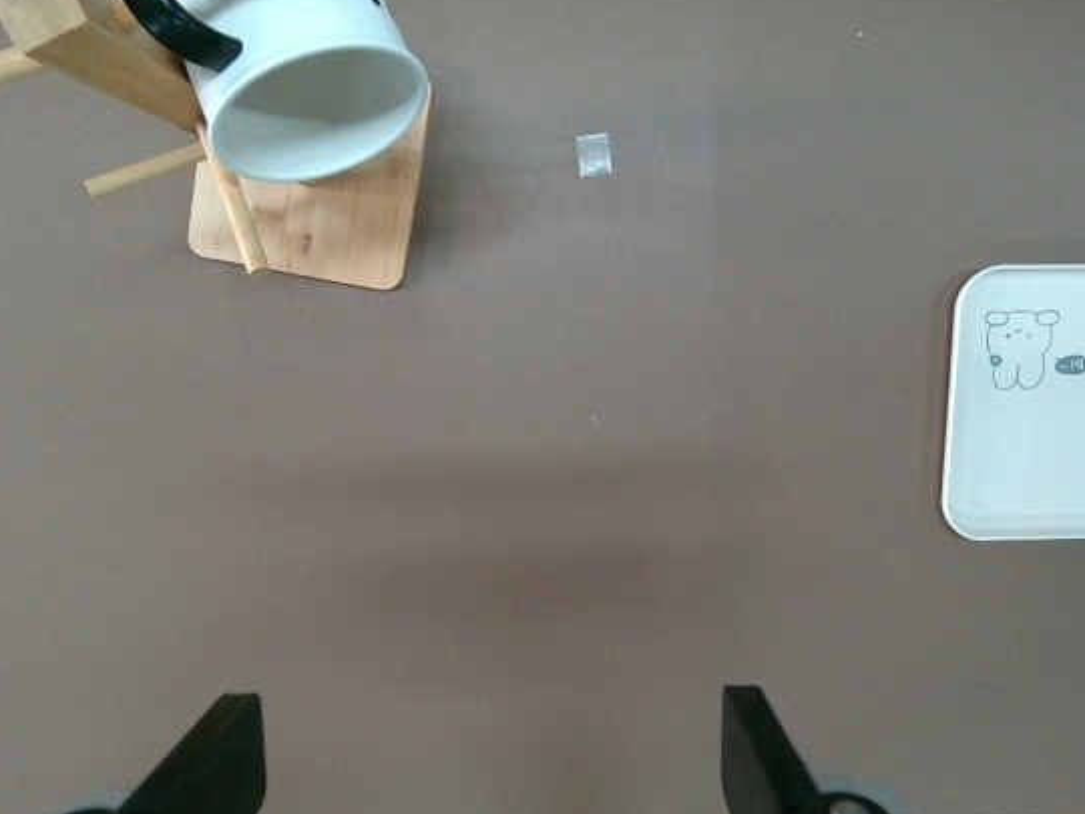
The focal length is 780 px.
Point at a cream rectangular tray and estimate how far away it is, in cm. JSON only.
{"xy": [1065, 402], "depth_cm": 61.8}
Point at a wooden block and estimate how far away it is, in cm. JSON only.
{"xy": [51, 7], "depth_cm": 24.8}
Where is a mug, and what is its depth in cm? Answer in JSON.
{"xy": [310, 83], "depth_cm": 36.1}
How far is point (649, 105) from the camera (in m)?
0.577
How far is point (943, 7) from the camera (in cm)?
57.1
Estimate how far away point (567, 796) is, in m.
0.660
